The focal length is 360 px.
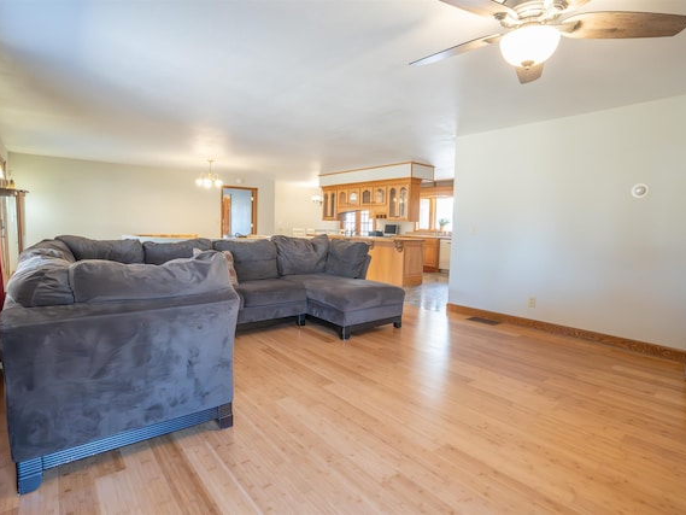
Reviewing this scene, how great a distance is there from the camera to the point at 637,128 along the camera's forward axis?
348 cm

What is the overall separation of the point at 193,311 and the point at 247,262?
2.32m

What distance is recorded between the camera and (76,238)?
3.57m

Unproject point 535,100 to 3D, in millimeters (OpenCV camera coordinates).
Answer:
(1812, -1473, 3405)

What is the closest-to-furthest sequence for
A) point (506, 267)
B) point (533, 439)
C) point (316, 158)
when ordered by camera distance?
point (533, 439)
point (506, 267)
point (316, 158)

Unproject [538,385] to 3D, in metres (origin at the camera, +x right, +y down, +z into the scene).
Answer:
(1.46, 0.95, 2.71)

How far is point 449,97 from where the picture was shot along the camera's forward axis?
3.33 meters

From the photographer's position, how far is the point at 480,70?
274 centimetres

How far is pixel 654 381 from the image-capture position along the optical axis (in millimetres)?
2836

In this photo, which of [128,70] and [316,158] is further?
[316,158]

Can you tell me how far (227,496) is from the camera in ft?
5.04

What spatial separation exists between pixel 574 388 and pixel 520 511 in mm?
1530

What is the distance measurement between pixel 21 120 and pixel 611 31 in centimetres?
614

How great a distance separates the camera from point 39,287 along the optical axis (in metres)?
1.65

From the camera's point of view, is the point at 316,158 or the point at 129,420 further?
the point at 316,158

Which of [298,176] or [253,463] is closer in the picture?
[253,463]

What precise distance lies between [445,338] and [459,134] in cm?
266

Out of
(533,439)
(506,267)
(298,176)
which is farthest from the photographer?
(298,176)

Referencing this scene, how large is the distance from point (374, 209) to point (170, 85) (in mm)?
4963

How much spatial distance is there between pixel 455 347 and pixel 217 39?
125 inches

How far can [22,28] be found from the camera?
2323 millimetres

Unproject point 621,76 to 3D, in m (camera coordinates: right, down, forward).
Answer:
(2.17, -1.41, 2.83)

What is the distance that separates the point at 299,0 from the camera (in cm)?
191
